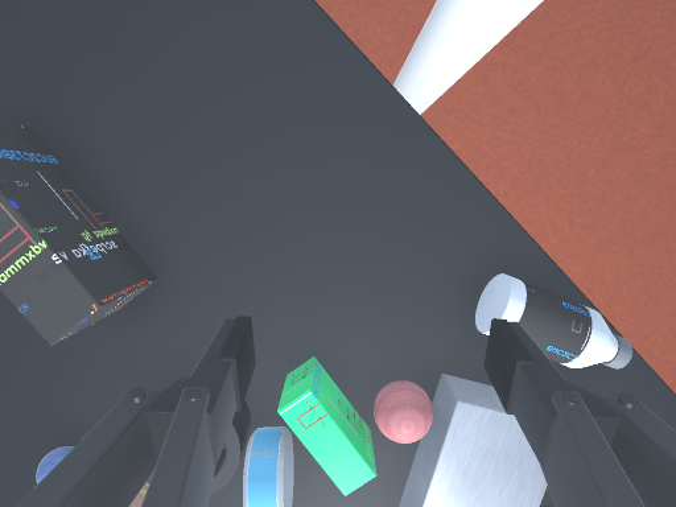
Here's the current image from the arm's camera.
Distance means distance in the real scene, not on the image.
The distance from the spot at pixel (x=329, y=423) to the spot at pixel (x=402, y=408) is 2.7 inches.
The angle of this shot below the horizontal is 81°.
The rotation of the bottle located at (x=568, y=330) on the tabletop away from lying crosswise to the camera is 22°.
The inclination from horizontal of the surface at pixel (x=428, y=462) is 90°.
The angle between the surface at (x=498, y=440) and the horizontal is 0°.
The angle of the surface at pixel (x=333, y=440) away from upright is 90°.
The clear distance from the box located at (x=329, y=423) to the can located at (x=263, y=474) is 0.9 inches.
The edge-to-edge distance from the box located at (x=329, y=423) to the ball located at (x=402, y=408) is 0.7 inches.
